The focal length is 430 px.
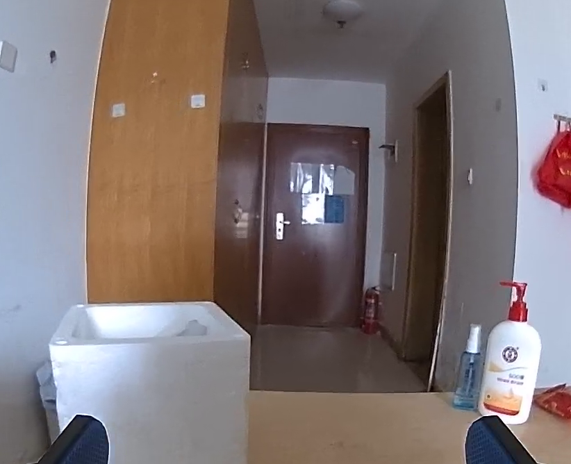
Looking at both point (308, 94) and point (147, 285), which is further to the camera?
point (308, 94)

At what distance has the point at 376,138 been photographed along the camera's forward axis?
4210mm

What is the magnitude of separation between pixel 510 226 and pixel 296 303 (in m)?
2.785

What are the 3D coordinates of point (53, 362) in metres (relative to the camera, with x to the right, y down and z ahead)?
(-0.192, 0.101, 0.303)

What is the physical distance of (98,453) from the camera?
0.090 m

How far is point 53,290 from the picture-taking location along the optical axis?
4.739ft

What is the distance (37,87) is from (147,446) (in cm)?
141.1

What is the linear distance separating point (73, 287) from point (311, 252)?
283.9 centimetres

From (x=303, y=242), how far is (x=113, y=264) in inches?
103.57

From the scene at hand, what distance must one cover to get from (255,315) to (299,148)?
1690 millimetres

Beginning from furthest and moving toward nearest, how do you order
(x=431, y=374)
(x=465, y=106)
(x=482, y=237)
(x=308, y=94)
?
1. (x=308, y=94)
2. (x=431, y=374)
3. (x=465, y=106)
4. (x=482, y=237)

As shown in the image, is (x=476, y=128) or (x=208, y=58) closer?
(x=208, y=58)

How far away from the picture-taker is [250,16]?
247.5cm

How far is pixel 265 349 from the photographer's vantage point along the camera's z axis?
3388 millimetres

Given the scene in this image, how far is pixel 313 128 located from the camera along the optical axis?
4.212 m

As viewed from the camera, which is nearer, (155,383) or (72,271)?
(155,383)

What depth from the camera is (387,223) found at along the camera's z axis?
3999 millimetres

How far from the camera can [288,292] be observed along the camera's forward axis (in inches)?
165.63

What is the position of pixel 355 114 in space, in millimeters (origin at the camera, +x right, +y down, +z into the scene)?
(701, -1210, 4214)

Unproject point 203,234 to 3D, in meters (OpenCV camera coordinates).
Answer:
(-0.337, 0.007, 1.740)

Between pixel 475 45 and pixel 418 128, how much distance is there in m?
1.107

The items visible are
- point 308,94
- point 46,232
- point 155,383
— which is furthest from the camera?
point 308,94

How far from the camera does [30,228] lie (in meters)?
1.301
